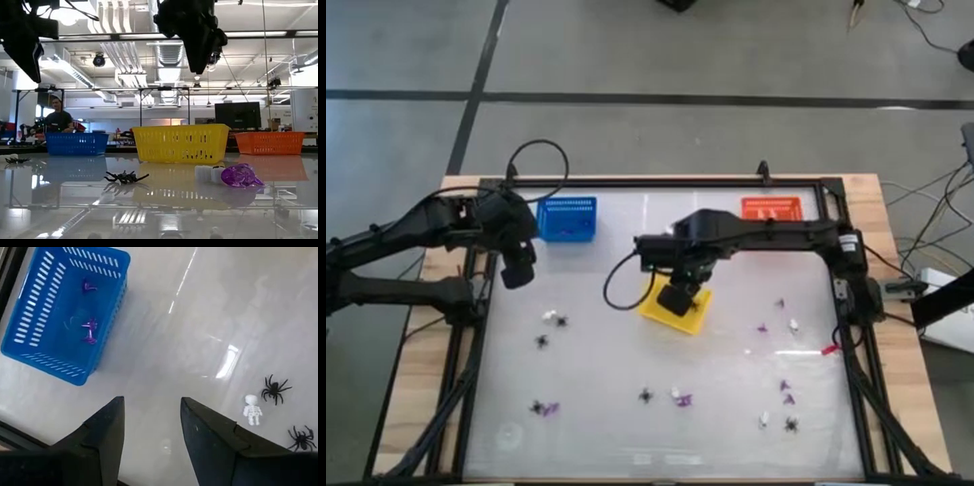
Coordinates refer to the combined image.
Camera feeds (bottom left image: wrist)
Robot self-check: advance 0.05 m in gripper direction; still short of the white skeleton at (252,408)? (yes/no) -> Yes.
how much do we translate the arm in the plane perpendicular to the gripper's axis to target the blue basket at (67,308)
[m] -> left: 0.102, then up: 0.033
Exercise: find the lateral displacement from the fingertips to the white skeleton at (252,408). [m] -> right: 0.130
